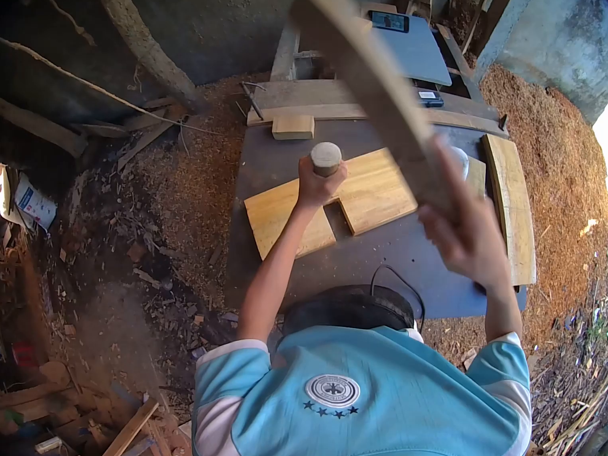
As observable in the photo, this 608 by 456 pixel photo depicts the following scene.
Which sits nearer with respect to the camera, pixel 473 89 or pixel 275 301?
pixel 275 301

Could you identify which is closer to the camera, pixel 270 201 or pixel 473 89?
pixel 270 201

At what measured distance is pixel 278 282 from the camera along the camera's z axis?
0.370 metres

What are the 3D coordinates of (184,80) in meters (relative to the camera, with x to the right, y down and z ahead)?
(-0.680, -0.840, 1.083)

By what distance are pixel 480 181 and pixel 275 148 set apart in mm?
527

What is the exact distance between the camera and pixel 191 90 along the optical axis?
1155 mm

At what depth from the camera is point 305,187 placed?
0.373 meters

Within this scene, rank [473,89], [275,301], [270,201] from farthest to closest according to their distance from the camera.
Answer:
1. [473,89]
2. [270,201]
3. [275,301]

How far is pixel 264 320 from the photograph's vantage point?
345mm

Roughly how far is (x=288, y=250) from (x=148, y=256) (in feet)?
4.535

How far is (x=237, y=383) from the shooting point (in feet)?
0.727

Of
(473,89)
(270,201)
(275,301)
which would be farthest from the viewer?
(473,89)

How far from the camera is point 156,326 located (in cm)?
127.8

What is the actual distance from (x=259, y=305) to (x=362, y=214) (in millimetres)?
287

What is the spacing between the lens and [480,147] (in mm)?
545

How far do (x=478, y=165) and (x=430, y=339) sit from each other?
102.6cm

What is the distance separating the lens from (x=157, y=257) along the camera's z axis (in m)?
1.336

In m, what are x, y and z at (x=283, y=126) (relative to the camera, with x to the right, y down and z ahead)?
(-0.051, -0.251, 0.568)

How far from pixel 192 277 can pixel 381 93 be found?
1.392 meters

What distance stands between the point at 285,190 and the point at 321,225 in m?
0.111

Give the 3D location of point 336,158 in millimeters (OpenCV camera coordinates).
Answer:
(42, -91, 311)

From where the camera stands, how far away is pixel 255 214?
528 mm
